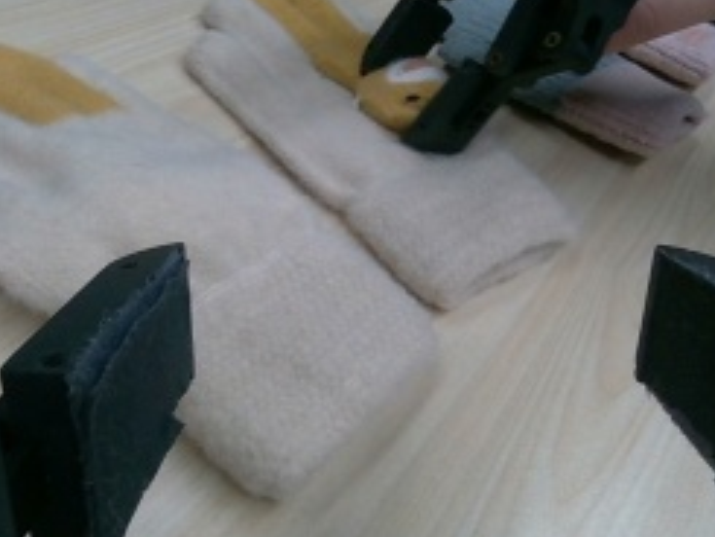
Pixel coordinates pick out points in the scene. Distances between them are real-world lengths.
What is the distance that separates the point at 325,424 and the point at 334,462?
1.5 cm

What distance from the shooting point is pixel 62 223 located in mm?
177

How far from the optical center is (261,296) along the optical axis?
0.175 metres

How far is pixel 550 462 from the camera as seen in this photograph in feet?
0.588

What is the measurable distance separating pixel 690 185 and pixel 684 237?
0.139 ft

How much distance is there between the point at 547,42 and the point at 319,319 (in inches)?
4.38

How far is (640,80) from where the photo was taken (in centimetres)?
31.5

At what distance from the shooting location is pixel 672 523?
174 mm

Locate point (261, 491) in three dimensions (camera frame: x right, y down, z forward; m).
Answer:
(-0.022, 0.051, 0.148)

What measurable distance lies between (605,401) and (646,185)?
13.0cm

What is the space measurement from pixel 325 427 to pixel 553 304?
10.4 cm

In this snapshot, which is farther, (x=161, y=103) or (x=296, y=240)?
(x=161, y=103)

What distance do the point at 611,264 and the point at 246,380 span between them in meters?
0.155

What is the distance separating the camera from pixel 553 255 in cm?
23.9

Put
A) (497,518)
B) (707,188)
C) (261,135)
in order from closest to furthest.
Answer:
(497,518)
(261,135)
(707,188)

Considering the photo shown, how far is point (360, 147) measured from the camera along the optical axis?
0.234 metres

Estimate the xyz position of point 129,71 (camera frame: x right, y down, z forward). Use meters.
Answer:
(-0.093, -0.081, 0.255)

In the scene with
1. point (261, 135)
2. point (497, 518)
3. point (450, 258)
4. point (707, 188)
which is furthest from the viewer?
point (707, 188)

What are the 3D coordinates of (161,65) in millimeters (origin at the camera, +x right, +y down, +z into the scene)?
(-83, -86, 263)

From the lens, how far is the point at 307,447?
151mm

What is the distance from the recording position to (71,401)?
0.213 feet

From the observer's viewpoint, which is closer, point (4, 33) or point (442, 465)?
point (442, 465)

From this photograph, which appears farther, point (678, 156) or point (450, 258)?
point (678, 156)
